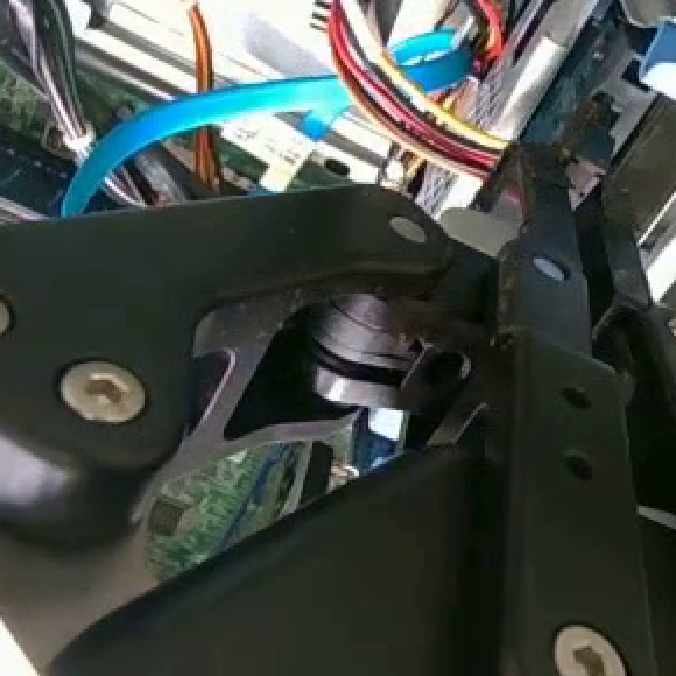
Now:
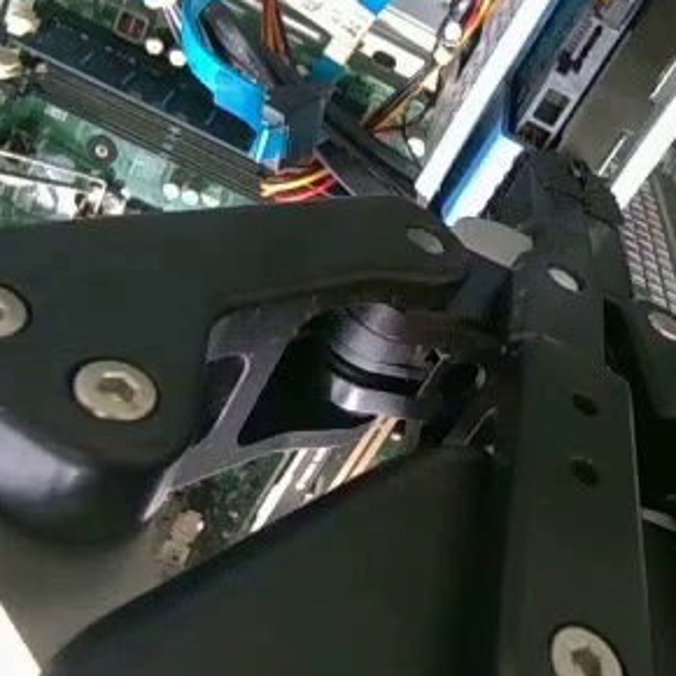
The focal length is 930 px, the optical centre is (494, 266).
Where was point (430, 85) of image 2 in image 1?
hidden
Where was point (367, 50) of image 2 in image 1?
[317, 158]
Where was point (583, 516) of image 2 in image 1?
on the gripper
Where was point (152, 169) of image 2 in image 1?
hidden
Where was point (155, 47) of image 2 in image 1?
hidden
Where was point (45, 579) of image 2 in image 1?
on the gripper
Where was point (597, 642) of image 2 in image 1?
on the gripper
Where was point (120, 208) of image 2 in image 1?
hidden
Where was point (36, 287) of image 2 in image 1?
on the gripper
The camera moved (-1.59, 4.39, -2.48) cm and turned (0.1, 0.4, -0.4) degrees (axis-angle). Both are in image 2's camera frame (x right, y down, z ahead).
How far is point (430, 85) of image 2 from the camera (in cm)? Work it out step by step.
In image 1: hidden, so can't triangulate
Depth ≈ 30.3 cm
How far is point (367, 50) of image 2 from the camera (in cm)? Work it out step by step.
In image 1: (317, 158)
Lens distortion: small
Without the rotation = (317, 158) rotated by (-0.1, -0.4, 0.4) degrees = (311, 158)
Disparity in y = 158 − 50 = 108 px
Pixels from centre = 158 − 266 = -108 px
Depth = (focal length × move down − pixels from centre × move ahead) / disparity = (930 × 4.39 − (-108) × (-2.48)) / 108 = (4082.7 − 267.84) / 108 = 3814.86 / 108 = 35.3 cm
